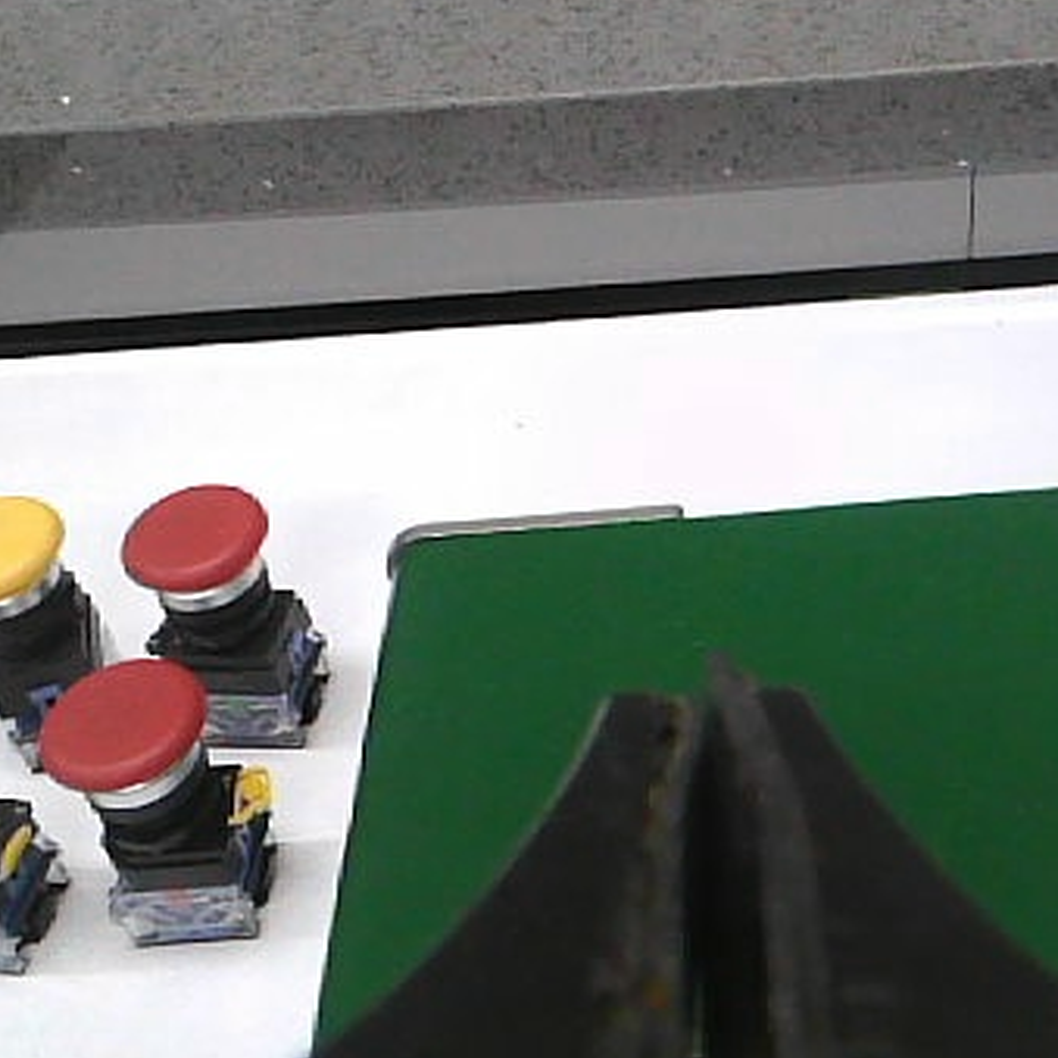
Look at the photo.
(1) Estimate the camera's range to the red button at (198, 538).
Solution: It's 16.0 inches away.
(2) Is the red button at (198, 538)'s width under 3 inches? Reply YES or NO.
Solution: YES
